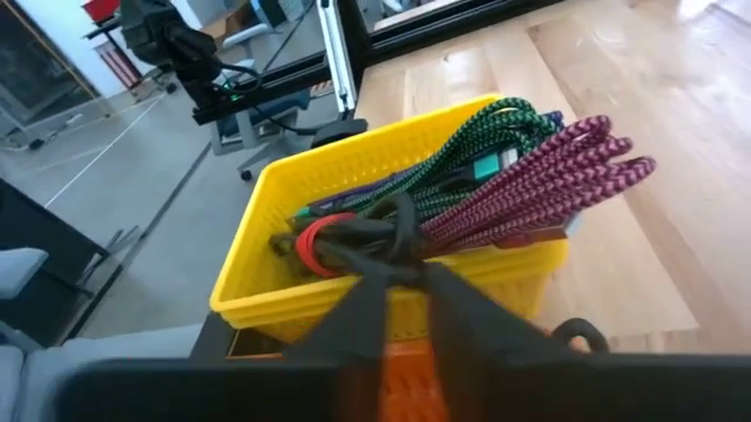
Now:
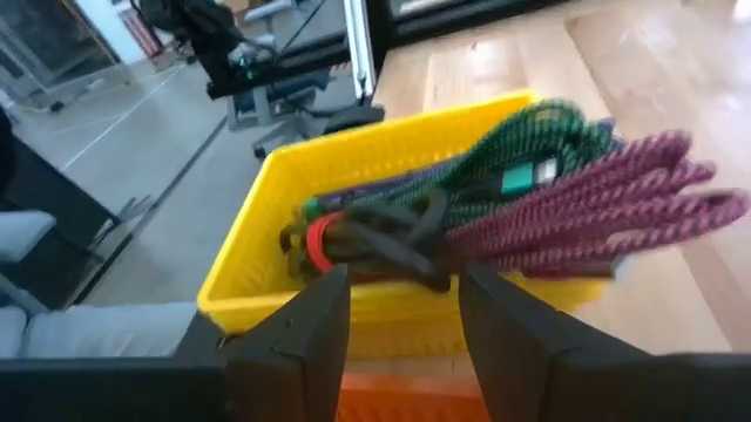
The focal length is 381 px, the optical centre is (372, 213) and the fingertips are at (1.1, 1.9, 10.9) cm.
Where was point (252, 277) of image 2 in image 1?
[256, 279]
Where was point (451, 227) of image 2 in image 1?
[429, 218]
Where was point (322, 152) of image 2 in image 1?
[312, 164]
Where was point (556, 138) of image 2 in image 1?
[513, 130]
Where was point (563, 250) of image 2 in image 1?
[523, 219]
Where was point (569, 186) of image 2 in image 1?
[521, 169]
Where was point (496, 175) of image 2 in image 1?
[467, 166]
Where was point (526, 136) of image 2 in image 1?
[488, 130]
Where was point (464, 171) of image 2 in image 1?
[440, 166]
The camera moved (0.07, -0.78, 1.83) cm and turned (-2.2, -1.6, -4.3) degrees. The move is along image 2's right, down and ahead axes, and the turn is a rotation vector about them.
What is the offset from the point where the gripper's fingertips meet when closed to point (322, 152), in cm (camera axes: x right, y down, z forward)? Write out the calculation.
Same point in image 1: (312, 164)
Lens distortion: small
With the camera's turn undone = (312, 164) rotated by (2.2, 1.6, 4.3) degrees = (327, 145)
Parallax in y = 145 - 152 = -7 px, too small to triangulate
Depth by eye ~ 21.4 cm
Right of the camera = (x - centre x) * depth / focal length = (322 - 372) * 21.4 / 381 = -2.8 cm
Down from the camera = (y - centre y) * depth / focal length = (152 - 213) * 21.4 / 381 = -3.4 cm
Offset = (right, down, depth) - fingertips = (-2.8, -3.4, 21.4) - (1.1, 1.9, 10.9) = (-3.9, -5.3, 10.5) cm
Would closing now pinch that exact spot? no
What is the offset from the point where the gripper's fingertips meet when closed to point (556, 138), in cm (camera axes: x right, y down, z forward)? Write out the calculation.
Same point in image 1: (513, 130)
Lens distortion: small
With the camera's turn undone = (513, 130) rotated by (2.2, 1.6, 4.3) degrees = (533, 125)
Parallax in x = 533 - 556 = -23 px
Pixels from centre = 533 - 372 = 161 px
Depth = (focal length * move right - pixels from centre * move ahead) / parallax = (381 * 0.07 - 161 * 1.83) / (-23) = (26.67 - 294.63) / (-23) = -267.96 / (-23) = 11.7 cm
Right of the camera = (x - centre x) * depth / focal length = (556 - 372) * 11.7 / 381 = 5.7 cm
Down from the camera = (y - centre y) * depth / focal length = (138 - 213) * 11.7 / 381 = -2.3 cm
Offset = (right, down, depth) - fingertips = (5.7, -2.3, 11.7) - (1.1, 1.9, 10.9) = (4.6, -4.2, 0.8) cm
Would closing now pinch that exact spot? no
